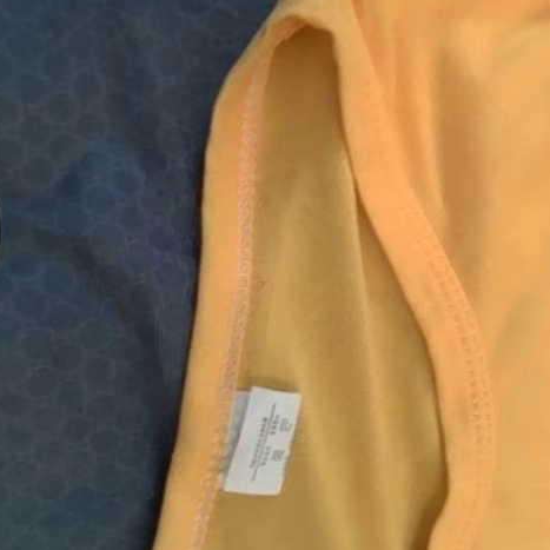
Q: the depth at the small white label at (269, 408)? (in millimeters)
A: Somewhere near 167mm.
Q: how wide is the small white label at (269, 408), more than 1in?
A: No
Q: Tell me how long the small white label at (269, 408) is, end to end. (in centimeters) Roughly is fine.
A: Around 2cm long.
